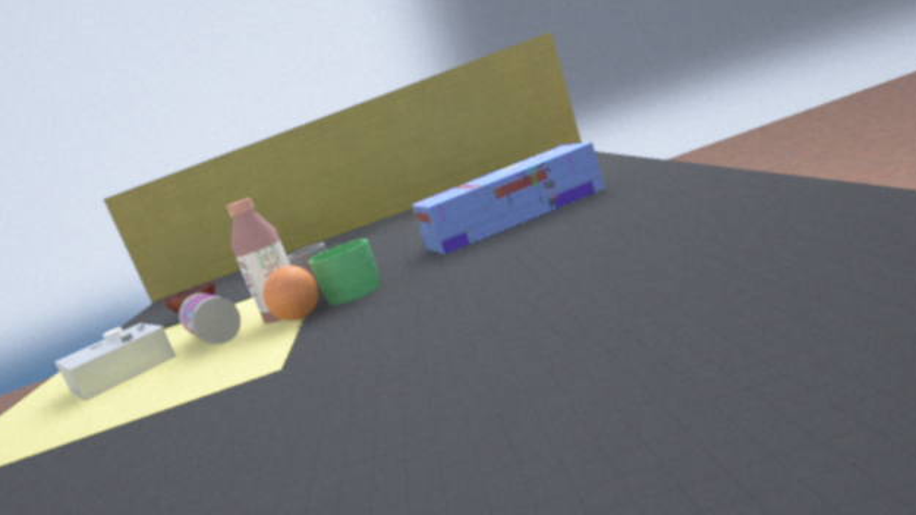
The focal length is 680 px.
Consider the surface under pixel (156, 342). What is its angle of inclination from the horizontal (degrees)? ~90 degrees
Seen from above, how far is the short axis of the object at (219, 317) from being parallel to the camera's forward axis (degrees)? ~55 degrees
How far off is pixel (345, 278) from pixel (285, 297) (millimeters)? ~75 millimeters
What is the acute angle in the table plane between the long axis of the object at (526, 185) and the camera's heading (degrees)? ~74 degrees
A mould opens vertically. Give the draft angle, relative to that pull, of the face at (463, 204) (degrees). ~1 degree
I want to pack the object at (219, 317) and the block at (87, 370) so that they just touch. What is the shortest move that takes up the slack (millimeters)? ~26 millimeters
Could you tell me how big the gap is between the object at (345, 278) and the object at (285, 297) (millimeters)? ~6 millimeters
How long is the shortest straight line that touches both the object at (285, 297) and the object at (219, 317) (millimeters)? ~44 millimeters
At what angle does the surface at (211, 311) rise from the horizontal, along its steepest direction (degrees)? ~90 degrees
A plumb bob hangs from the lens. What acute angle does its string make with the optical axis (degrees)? ~78 degrees
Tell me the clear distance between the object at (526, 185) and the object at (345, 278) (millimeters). ~90 millimeters
